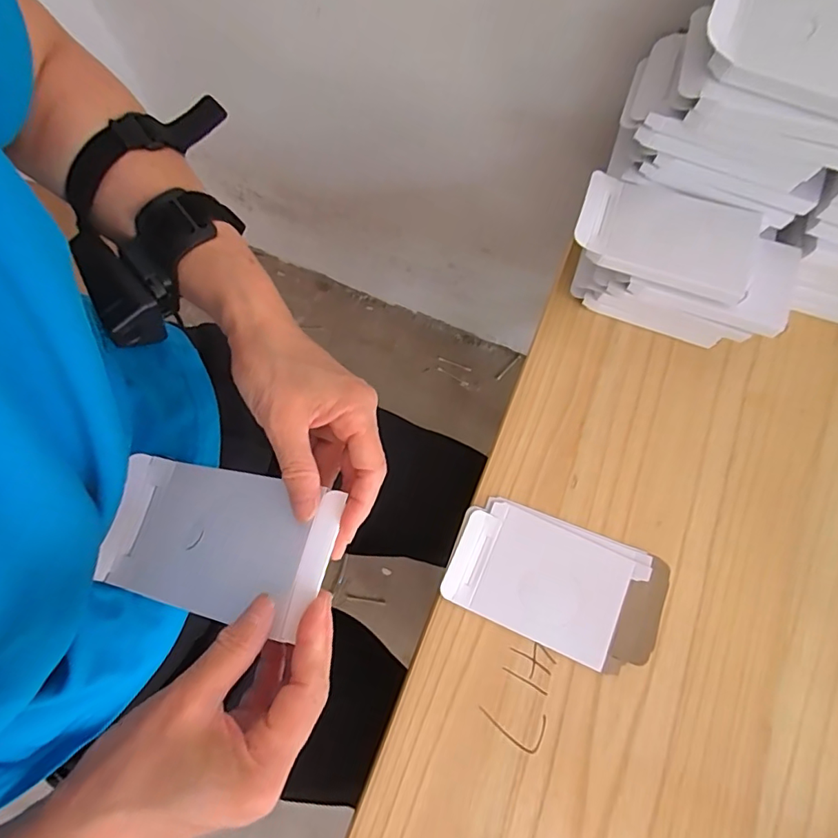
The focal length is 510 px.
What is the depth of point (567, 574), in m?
0.45
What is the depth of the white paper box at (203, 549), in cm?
31.2
